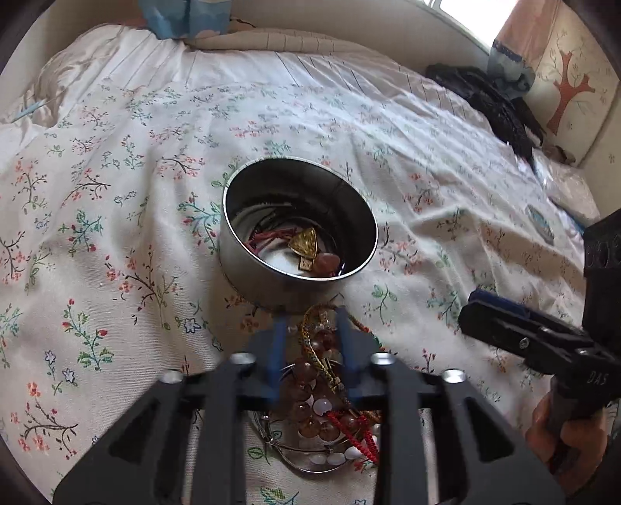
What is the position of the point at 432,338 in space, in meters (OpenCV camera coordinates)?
(0.096, 0.067, 0.159)

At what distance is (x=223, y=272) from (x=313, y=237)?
6.6 cm

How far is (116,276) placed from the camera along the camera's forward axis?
0.135 m

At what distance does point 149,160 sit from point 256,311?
8.09 inches

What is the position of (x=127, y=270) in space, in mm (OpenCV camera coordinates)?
(-137, 13, 143)

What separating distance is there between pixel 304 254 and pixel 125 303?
0.134m

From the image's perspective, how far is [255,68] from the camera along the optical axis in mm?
438

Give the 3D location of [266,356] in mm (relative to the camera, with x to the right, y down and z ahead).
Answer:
(-15, 37, 79)

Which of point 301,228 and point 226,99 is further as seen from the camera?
point 226,99

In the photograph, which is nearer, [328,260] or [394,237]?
[328,260]

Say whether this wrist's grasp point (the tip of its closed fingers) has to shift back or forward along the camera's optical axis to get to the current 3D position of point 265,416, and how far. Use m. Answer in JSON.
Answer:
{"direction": "back", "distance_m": 0.029}

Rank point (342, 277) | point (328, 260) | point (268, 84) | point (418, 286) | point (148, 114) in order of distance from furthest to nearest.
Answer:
1. point (268, 84)
2. point (148, 114)
3. point (418, 286)
4. point (328, 260)
5. point (342, 277)

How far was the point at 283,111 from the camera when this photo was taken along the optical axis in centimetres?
30.2

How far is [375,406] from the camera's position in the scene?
6.3cm

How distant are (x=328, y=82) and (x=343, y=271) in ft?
1.647

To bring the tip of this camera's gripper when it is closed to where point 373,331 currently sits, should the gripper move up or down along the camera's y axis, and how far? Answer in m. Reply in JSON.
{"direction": "down", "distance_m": 0.020}

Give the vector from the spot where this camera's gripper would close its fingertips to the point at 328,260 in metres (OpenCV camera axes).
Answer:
(0.014, -0.030, 0.030)

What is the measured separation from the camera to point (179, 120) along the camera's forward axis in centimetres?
25.0

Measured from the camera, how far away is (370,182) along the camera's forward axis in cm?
25.2

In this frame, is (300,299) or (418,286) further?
(418,286)

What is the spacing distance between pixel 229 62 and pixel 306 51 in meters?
0.283

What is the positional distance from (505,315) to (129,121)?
1.318 feet

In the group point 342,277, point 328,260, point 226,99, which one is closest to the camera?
point 342,277

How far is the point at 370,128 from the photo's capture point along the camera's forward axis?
1.088 feet

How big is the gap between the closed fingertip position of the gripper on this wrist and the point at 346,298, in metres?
0.047

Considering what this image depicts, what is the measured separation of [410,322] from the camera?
16.7 cm

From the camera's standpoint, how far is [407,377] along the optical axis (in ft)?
0.217
